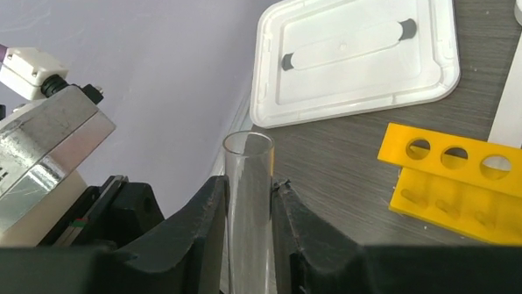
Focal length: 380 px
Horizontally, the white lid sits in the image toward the right.
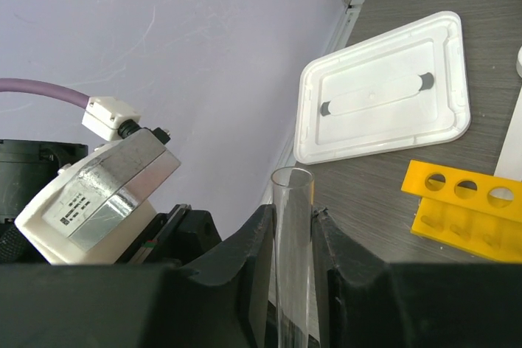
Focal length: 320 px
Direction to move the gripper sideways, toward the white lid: right.
